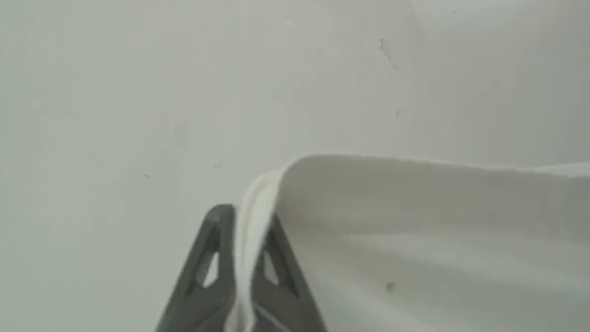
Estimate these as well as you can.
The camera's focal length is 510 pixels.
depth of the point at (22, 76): 283 millimetres
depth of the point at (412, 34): 393 millimetres
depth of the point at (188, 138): 306 millimetres
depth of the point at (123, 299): 290 millimetres
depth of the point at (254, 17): 327 millimetres
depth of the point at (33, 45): 289 millimetres
